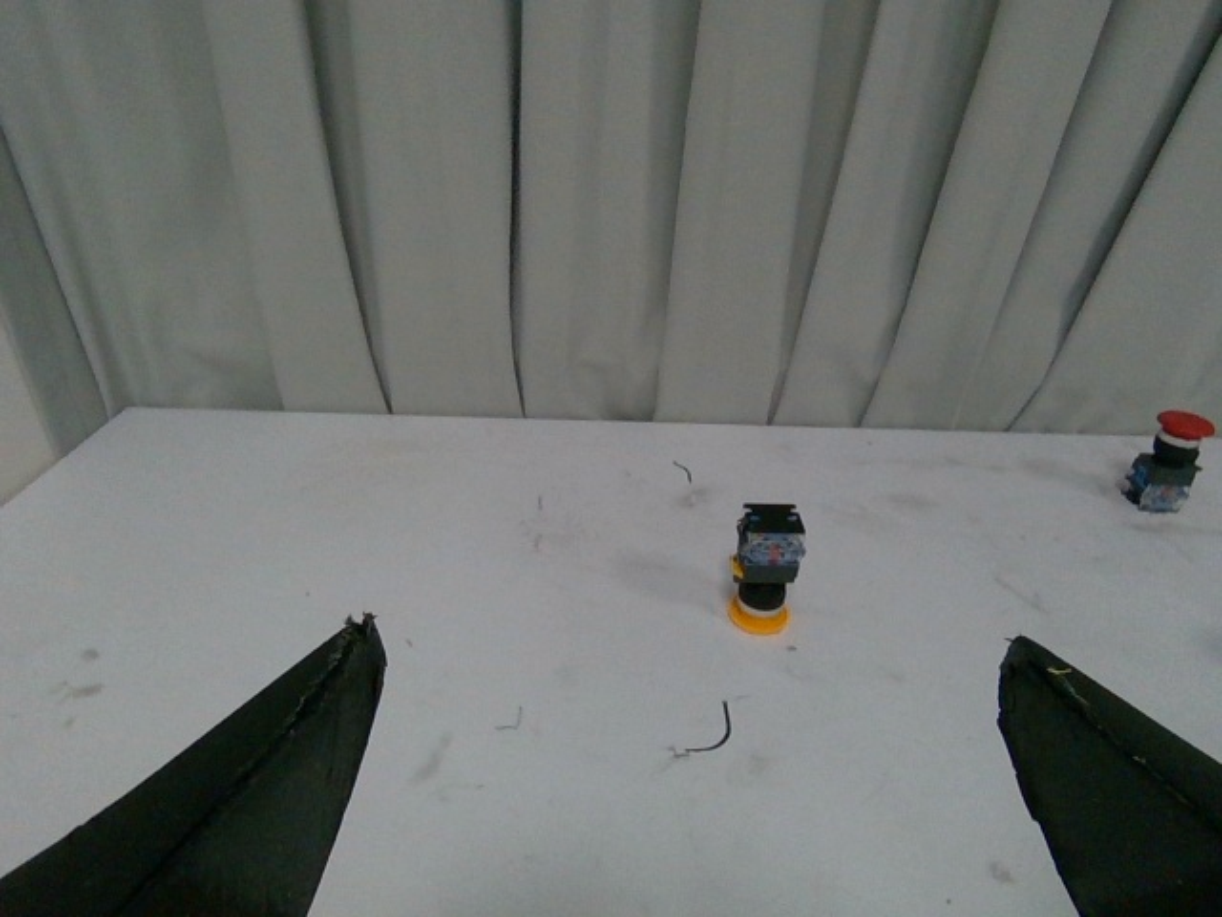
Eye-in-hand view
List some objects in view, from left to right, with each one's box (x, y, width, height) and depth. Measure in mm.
- gray curtain: [0, 0, 1222, 468], 569 mm
- red emergency stop button: [1157, 411, 59, 30], 577 mm

